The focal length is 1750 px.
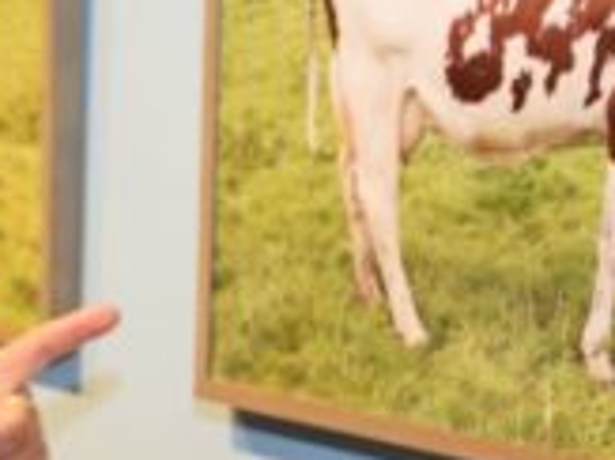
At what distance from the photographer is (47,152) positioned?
1.12 meters

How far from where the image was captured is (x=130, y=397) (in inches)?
43.7

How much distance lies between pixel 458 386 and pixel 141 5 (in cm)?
34

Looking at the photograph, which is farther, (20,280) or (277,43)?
(20,280)

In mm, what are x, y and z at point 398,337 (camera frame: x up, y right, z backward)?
(-56, 46, -918)

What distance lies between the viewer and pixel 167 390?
3.54 feet

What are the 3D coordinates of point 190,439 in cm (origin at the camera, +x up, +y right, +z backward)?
(-13, -7, -107)

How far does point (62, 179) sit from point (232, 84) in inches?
6.8

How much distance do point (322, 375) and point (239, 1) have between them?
22 cm

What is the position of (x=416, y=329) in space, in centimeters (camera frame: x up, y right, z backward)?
(-5, 6, -91)

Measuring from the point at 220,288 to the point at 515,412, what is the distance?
0.21m

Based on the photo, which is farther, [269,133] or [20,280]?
[20,280]

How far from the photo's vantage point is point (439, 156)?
2.96ft

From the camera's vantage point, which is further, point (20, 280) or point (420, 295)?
point (20, 280)

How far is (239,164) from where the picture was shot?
3.26 ft

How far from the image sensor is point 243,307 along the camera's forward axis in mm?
995

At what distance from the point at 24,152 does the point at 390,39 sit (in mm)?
324

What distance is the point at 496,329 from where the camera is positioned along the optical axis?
34.4 inches

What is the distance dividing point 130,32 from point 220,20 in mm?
107

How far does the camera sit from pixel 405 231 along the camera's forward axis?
0.91 meters

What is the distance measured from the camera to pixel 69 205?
1121mm
